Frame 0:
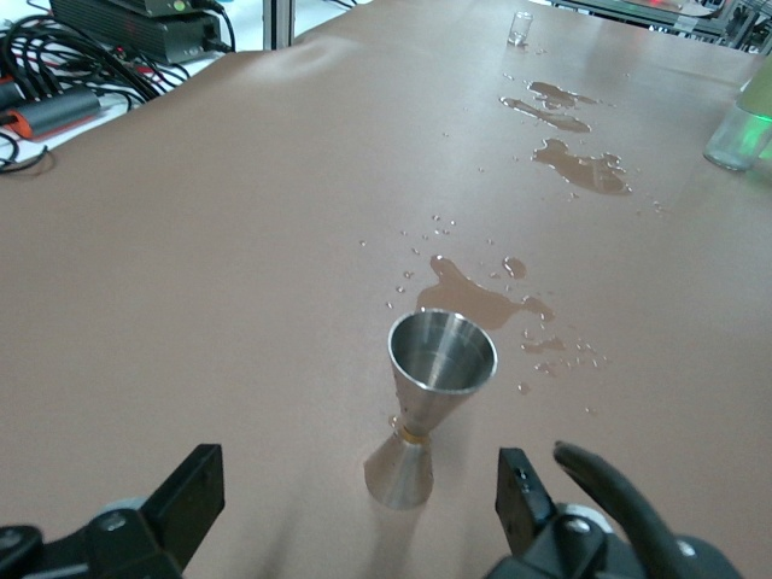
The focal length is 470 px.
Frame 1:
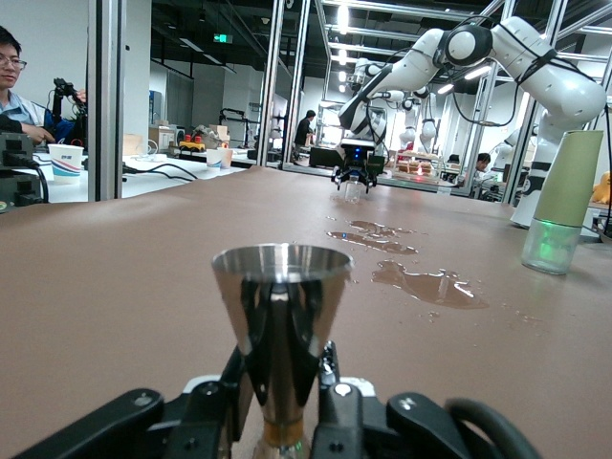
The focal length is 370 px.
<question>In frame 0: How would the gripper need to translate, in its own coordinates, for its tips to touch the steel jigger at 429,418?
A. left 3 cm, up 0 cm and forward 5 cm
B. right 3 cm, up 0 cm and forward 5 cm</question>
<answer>B</answer>
